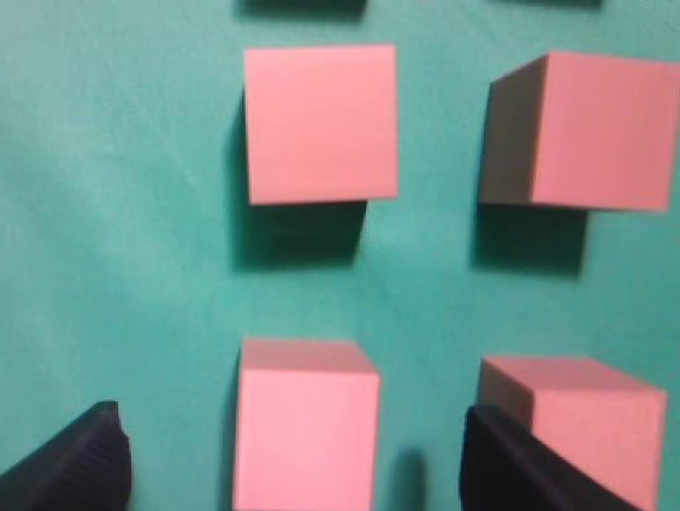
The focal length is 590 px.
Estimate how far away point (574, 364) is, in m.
0.153
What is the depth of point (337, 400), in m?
0.128
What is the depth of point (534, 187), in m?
0.124
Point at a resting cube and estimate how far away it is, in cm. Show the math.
Location: (307, 421)
Opposite edges: (237, 424), (376, 432)
Apparent size = √((376 - 237)² + (432 - 424)²) = 139 px
Actual size ≈ 3.0 cm
Distance = focal length · actual size / apparent size = 590 · 3.0 / 139 = 12.7 cm
